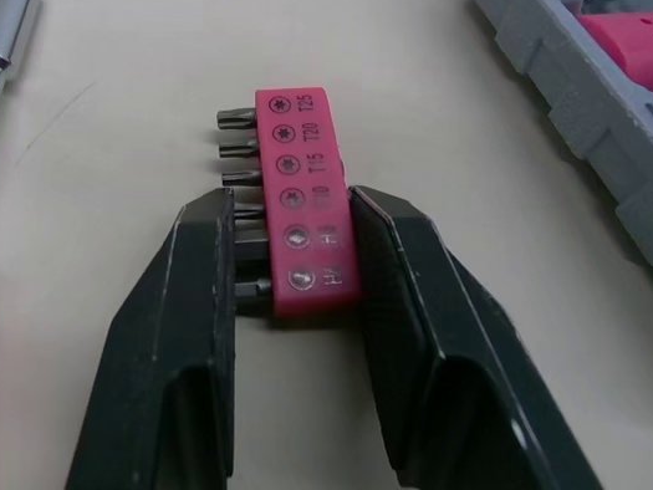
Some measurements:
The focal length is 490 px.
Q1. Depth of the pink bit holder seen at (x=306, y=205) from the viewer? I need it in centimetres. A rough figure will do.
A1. About 9 centimetres.

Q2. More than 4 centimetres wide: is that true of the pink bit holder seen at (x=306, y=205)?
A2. no

